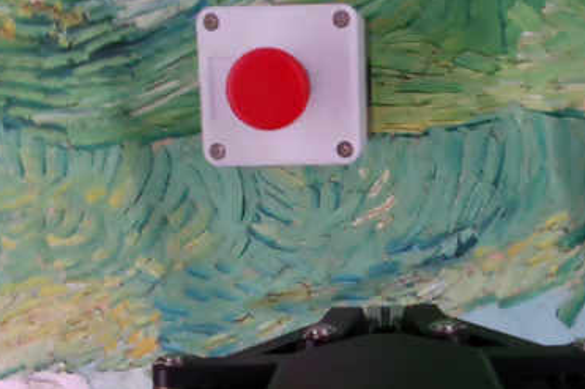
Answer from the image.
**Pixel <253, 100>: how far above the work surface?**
9.1cm

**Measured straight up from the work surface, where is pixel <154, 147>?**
0.0cm

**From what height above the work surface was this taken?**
38.3cm

